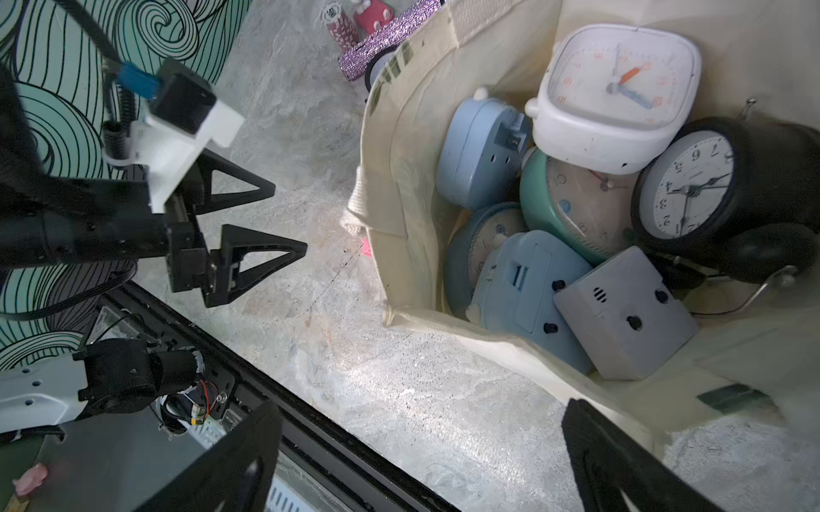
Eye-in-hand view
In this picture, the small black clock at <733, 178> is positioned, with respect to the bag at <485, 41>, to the right.
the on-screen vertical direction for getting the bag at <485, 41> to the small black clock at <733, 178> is down
